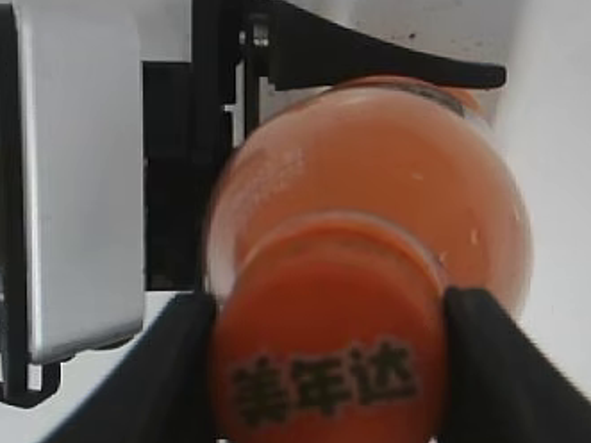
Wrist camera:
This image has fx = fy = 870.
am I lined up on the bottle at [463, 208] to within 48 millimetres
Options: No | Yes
Yes
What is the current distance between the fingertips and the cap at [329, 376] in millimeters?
24 millimetres
